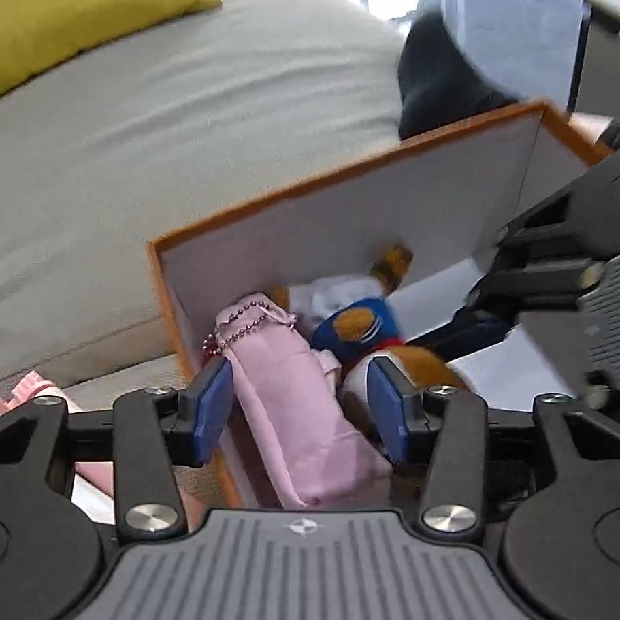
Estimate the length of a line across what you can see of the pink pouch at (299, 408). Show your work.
Real size ~ 3.4 cm
Edge pixels: (251, 433), (334, 392)
Size in pixels = sqrt((334 - 251)**2 + (433 - 392)**2) = 93 px
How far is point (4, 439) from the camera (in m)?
0.078
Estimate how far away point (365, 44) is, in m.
0.559
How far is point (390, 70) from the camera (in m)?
0.522
